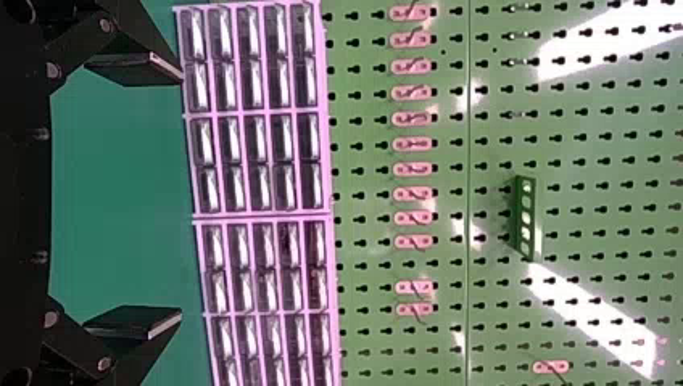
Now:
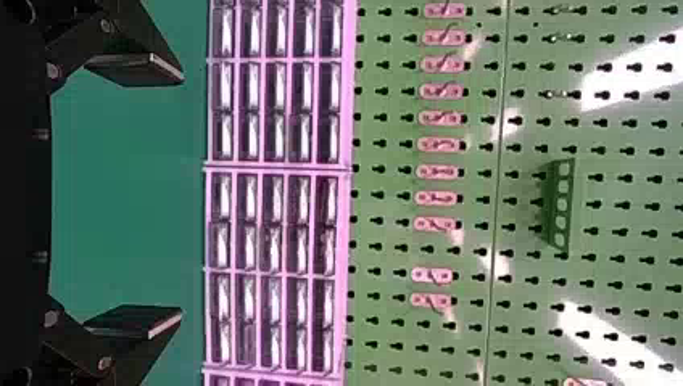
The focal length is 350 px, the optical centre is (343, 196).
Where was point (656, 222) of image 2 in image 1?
[604, 223]
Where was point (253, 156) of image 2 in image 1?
[241, 207]
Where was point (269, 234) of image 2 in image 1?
[264, 278]
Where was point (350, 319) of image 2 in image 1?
[343, 333]
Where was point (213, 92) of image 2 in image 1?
[194, 147]
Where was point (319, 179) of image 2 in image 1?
[306, 223]
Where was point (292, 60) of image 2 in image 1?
[269, 111]
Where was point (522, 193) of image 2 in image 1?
[491, 207]
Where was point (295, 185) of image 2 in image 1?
[284, 232]
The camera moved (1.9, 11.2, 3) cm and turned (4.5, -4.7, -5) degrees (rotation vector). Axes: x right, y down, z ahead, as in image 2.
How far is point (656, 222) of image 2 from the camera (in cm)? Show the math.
Match in image 1: (604, 223)
Lens distortion: small
Without the rotation = (604, 223) rotated by (-4.5, 4.7, 5) degrees = (650, 280)
Shift in y = 280 - 222 = 58 px
Pixels from centre = 280 - 196 = 84 px
Depth = (focal length · move down - pixels from centre · move ahead) / shift = (350 · 11.2 - 84 · 3) / 58 = (3920 - 252) / 58 = 3668 / 58 = 63.2 cm
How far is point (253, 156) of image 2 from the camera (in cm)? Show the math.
Match in image 1: (241, 207)
Lens distortion: small
Without the rotation = (241, 207) rotated by (-4.5, 4.7, 5) degrees = (269, 227)
Shift in y = 227 - 156 = 71 px
Pixels from centre = 227 - 196 = 31 px
Depth = (focal length · move down - pixels from centre · move ahead) / shift = (350 · 11.2 - 31 · 3) / 71 = (3920 - 93) / 71 = 3827 / 71 = 53.9 cm
